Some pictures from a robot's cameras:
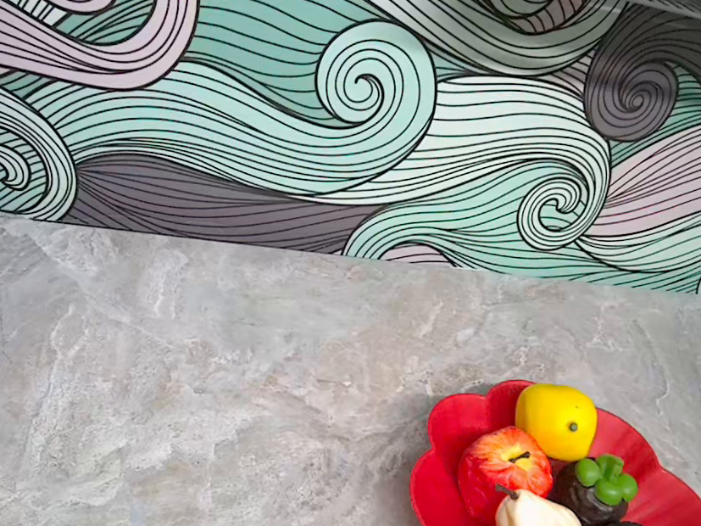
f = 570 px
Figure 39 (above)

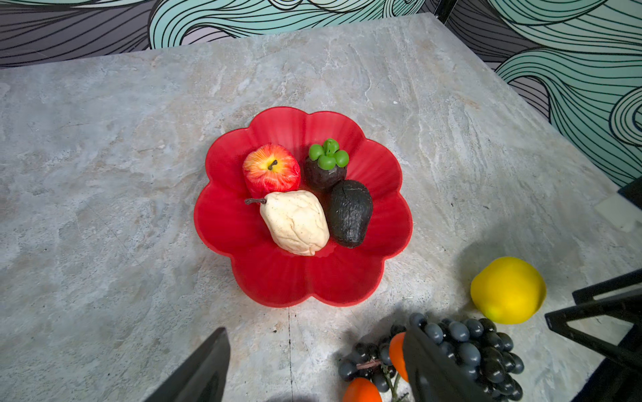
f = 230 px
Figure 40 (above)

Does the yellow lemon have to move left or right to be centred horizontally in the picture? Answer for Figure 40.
left
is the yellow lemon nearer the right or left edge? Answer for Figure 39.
right
